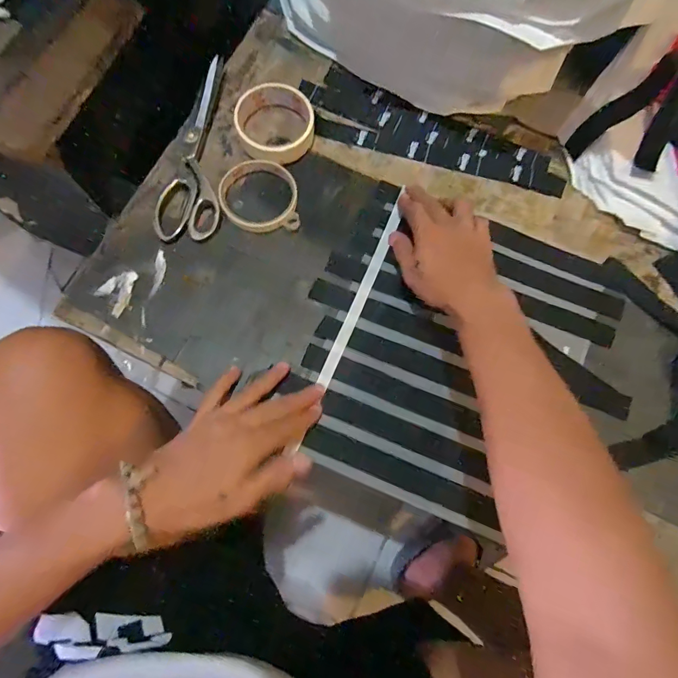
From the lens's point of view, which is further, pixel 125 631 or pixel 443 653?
pixel 443 653

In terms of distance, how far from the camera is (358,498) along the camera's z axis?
737 mm

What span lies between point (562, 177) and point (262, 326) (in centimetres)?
39.4

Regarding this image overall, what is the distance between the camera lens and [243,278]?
437 mm

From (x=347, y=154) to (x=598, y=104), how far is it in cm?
28.5

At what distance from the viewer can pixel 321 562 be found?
0.70 meters

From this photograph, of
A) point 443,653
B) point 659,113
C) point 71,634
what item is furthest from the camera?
point 659,113

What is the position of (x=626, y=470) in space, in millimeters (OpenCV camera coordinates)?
(280, 129, 392)

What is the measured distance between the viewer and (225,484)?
30.5 cm

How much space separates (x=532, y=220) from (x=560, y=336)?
14.2 centimetres

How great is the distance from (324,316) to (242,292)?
0.09 m

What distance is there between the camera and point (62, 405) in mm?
365

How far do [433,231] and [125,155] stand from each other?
417 millimetres

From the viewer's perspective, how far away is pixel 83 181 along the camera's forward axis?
19.85 inches

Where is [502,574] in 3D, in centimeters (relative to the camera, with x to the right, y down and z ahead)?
(10.9, 15.9, 26.5)

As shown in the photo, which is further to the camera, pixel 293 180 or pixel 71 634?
pixel 293 180

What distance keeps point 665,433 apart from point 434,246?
0.30 m

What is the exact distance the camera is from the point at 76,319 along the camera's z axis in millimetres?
411

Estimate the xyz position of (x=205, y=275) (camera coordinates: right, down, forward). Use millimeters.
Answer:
(-145, -68, 436)

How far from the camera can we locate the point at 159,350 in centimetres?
40.9

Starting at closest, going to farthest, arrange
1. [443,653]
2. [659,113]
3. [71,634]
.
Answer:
[71,634] → [443,653] → [659,113]

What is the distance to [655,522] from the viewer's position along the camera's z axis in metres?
0.38

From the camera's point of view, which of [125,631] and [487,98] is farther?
[487,98]
